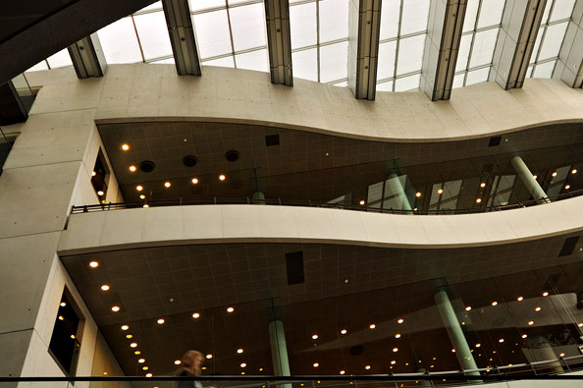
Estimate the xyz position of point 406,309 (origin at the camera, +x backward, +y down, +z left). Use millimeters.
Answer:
(-20853, 4137, -4179)

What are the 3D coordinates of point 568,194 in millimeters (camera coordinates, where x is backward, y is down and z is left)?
(-21368, 50, -10628)

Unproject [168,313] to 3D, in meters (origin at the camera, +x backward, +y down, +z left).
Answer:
(-18.78, 3.70, 3.80)

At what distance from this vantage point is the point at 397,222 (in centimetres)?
1905

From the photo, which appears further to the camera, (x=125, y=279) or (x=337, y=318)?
(x=337, y=318)

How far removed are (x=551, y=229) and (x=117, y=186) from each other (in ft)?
51.0

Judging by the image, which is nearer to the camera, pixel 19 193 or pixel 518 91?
pixel 19 193

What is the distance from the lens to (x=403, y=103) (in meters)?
23.3

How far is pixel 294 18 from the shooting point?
19.7m

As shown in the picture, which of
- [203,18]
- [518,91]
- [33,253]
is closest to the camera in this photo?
[33,253]

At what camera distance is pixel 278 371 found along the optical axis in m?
18.9

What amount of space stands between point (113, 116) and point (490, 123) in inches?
567

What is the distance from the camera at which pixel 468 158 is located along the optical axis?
2355cm

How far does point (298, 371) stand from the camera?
2082 cm

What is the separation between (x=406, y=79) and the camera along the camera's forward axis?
24.1 metres

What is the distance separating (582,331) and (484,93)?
10680 millimetres

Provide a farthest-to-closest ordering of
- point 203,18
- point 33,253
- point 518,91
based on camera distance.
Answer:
point 518,91
point 203,18
point 33,253

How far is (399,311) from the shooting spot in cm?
2086

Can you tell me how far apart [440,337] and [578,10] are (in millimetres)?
14158

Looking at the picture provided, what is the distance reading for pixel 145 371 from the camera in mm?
20555

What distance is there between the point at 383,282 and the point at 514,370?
16.2 ft

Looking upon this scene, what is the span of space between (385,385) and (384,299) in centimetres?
1127

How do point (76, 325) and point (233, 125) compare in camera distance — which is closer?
point (76, 325)
